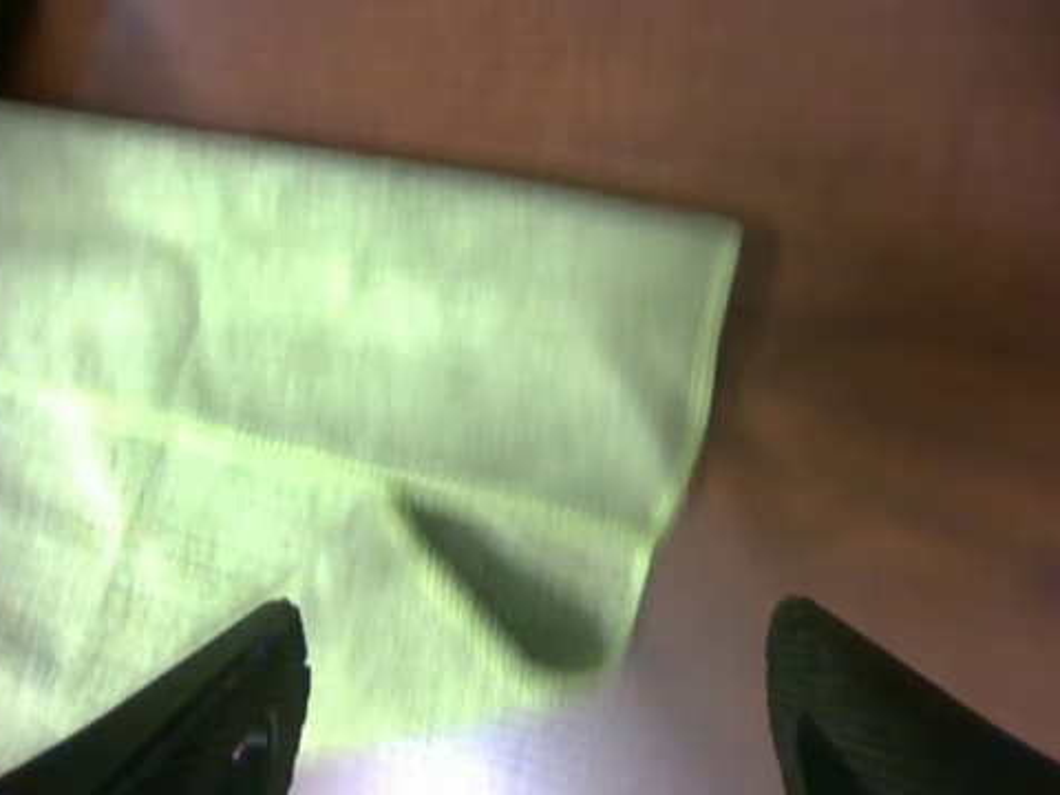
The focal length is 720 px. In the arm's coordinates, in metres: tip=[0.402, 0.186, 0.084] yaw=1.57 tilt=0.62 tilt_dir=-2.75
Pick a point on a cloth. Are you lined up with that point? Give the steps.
Cloth: pixel (246, 374)
Spot straight below the gripper: (621, 579)
Error right in the picture: about -0.115 m
Error up in the picture: about 0.057 m
Picture right, in the arm's axes = (cos(yaw), sin(yaw)) = (cos(1.57), sin(1.57)) = (0.001, 1.000)
Picture up, in the arm's axes = (-sin(yaw), cos(yaw)) = (-1.000, 0.001)
Move = error right * picture right + error up * picture up = -0.115 * (0.001, 1.000) + 0.057 * (-1.000, 0.001) = (-0.057, -0.115) m
New position = tip + move = (0.402, 0.186) + (-0.057, -0.115) = (0.345, 0.071) m
Length of the move = sqrt((-0.057)^2 + (-0.115)^2) = 0.128 m
Lined up (within 0.02 m)? 0.128 >= 0.02, so no
